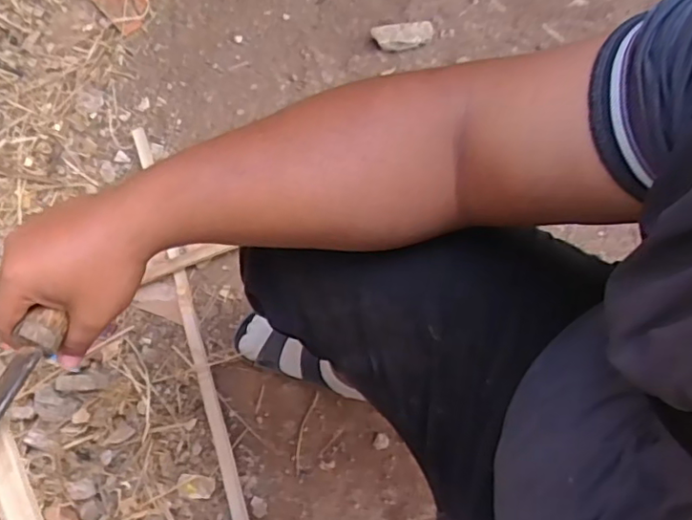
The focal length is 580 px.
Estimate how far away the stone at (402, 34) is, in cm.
95.9
